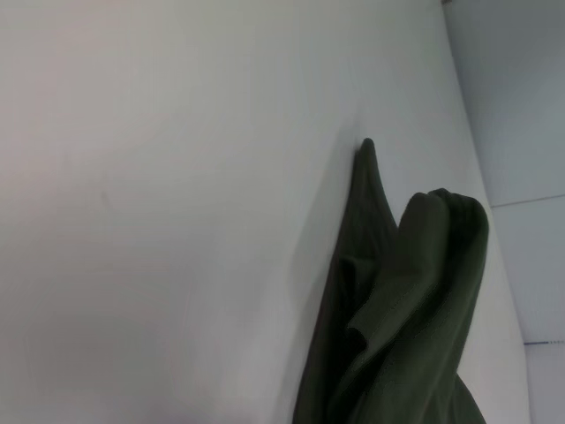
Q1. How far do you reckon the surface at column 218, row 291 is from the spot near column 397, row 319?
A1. 9.7 centimetres.

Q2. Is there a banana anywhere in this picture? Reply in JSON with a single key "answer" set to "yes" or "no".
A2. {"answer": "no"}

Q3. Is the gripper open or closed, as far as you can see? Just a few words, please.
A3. No gripper clearly visible

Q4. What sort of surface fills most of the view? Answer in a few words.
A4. A smooth, plain whitish surface

